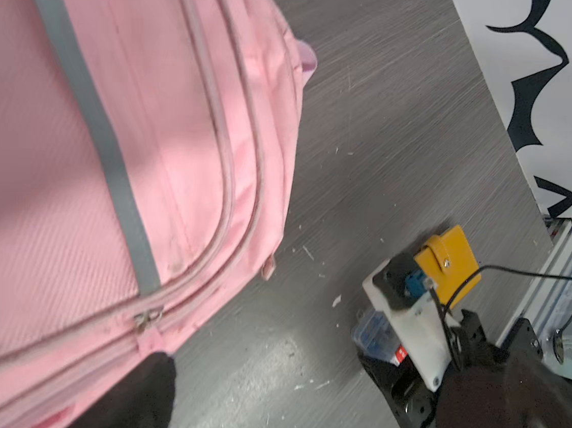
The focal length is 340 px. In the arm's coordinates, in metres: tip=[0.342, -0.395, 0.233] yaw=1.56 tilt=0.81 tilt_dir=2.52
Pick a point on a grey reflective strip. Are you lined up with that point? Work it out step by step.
Grey reflective strip: pixel (70, 53)
Where the gripper would land if lowered straight down: (214, 304)
Offset right in the image ~ -0.077 m
Offset up in the image ~ 0.109 m
Image right, in the arm's axes = (cos(yaw), sin(yaw)) = (cos(1.56), sin(1.56)) = (0.011, 1.000)
Image up, in the arm's axes = (-sin(yaw), cos(yaw)) = (-1.000, 0.011)
Move = offset right * image right + offset up * image up = -0.077 * (0.011, 1.000) + 0.109 * (-1.000, 0.011) = (-0.110, -0.076) m
New position = tip + move = (0.342, -0.395) + (-0.110, -0.076) = (0.232, -0.471) m
Length of the move = sqrt((-0.110)**2 + (-0.076)**2) = 0.134 m
Lined up (within 0.02 m)? 0.134 >= 0.02, so no
